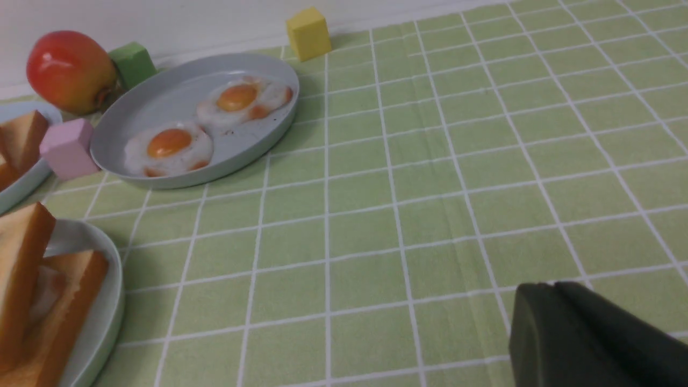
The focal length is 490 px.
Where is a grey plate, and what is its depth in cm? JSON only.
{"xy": [161, 101], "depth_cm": 48.4}
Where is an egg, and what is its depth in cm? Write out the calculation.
Position in the image: (168, 151)
Opposite edges: (124, 160), (211, 140)
Apparent span = sqrt((211 - 124)**2 + (160 - 140)**2) = 89 px
Actual span ~ 7.4 cm
Distance from the camera = focal length * actual span / apparent span = 490 * 7.4 / 89 = 40.7 cm
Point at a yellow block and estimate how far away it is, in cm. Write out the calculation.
Position in the image: (307, 26)
Opposite edges: (290, 39), (326, 27)
Apparent span = sqrt((326 - 290)**2 + (39 - 27)**2) = 38 px
Actual span ~ 3.9 cm
Distance from the camera = focal length * actual span / apparent span = 490 * 3.9 / 38 = 50.3 cm
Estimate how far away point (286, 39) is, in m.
0.546
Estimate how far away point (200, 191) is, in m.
0.379
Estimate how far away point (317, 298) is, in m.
0.287
